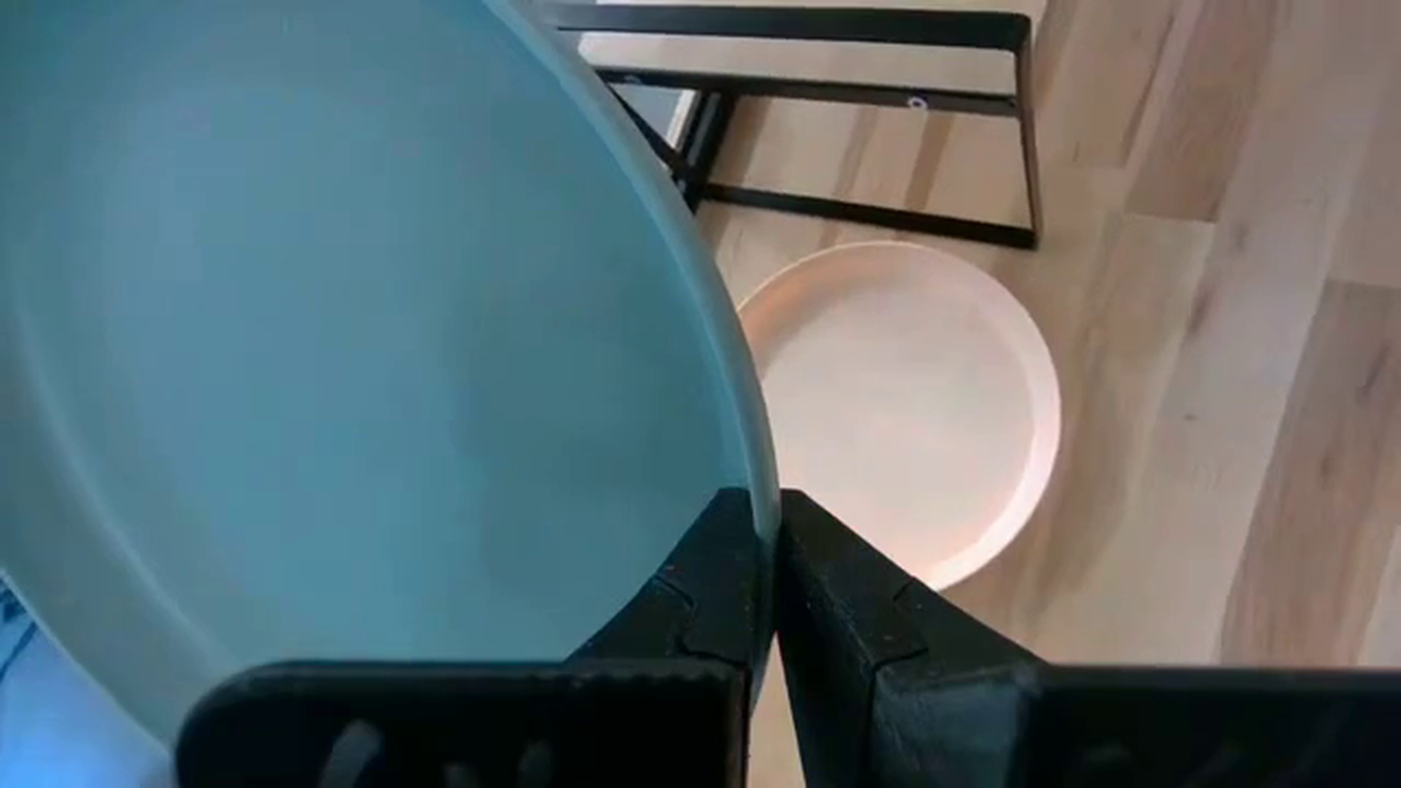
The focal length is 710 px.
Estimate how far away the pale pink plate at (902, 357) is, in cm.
36.9
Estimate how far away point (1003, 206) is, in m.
0.37
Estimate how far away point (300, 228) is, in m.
0.12
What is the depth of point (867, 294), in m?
0.39
